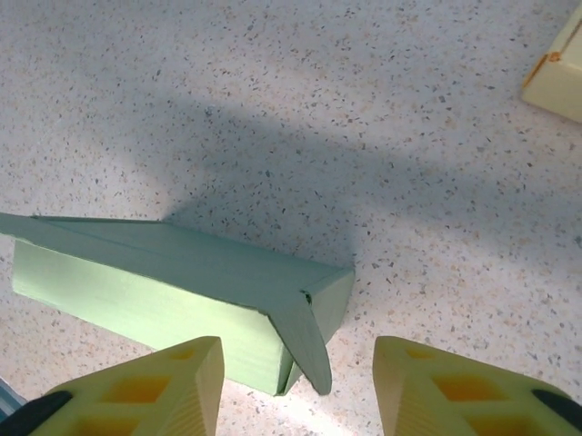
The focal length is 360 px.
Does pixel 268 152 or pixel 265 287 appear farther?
pixel 268 152

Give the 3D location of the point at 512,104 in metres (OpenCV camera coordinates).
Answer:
(0.132, -0.070, 0.212)

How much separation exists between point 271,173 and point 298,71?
77 mm

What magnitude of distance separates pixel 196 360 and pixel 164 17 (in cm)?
31.5

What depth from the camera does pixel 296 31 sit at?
0.854 feet

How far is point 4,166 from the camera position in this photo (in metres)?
0.337

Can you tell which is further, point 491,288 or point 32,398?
point 32,398

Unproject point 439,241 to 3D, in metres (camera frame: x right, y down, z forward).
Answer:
(0.089, 0.012, 0.215)

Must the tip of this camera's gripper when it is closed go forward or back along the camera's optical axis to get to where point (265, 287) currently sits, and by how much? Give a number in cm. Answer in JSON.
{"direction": "forward", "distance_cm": 3.9}

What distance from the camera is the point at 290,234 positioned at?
9.58 inches

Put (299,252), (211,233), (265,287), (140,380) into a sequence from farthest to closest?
(211,233) → (299,252) → (265,287) → (140,380)

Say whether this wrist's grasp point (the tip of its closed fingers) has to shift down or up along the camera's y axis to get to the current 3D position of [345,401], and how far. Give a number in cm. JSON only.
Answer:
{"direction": "down", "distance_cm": 7.7}

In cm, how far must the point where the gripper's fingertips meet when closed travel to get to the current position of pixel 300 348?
1.4

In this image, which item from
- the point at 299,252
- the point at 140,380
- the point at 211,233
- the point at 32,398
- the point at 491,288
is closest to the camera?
the point at 140,380

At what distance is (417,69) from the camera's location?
0.757ft

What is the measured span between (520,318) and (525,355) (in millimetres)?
20

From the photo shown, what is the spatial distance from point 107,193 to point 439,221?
25.8 centimetres

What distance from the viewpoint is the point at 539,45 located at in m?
0.211

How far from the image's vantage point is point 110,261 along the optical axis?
14.3cm

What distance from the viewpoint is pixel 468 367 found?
72mm

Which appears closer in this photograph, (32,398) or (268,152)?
(268,152)

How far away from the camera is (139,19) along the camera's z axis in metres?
0.308

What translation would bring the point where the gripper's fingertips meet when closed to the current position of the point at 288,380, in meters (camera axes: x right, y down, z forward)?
(-0.003, 0.025, 0.040)

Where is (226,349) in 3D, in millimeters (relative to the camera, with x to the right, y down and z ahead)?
(-25, 49, 137)

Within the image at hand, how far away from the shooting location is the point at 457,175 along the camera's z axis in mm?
216

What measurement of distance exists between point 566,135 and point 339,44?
15.2 centimetres

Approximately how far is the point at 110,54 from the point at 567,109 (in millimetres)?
345
